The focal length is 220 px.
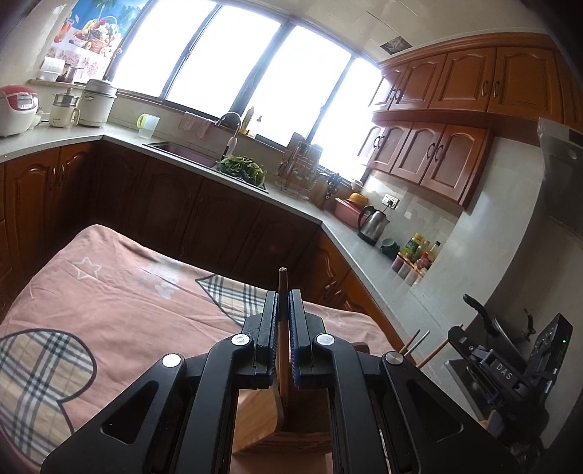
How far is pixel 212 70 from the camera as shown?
4.664ft

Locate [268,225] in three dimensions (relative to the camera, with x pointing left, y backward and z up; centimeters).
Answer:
(6.8, -125.9, 7.9)

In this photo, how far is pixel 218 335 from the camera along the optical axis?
0.336 meters

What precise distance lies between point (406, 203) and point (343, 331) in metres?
1.254

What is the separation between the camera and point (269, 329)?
0.087 metres

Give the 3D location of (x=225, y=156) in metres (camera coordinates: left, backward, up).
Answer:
(0.378, -1.431, 0.560)

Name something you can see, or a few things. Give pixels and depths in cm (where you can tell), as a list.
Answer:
- brown wooden chopstick [282, 328]
- wooden utensil holder [288, 427]
- kettle [372, 224]: 137.9 cm
- grey counter [364, 248]

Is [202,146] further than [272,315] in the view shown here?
Yes

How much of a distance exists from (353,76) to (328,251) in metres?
1.670

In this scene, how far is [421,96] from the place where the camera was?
93.0cm

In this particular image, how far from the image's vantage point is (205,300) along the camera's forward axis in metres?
0.393

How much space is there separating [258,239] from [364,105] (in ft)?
4.923

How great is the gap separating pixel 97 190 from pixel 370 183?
212.7 cm

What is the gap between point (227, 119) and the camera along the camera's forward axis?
1450 millimetres

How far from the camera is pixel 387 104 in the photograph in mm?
1259

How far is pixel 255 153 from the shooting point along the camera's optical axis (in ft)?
5.176

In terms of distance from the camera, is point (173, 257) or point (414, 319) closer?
point (414, 319)

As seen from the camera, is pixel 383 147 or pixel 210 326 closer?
pixel 210 326
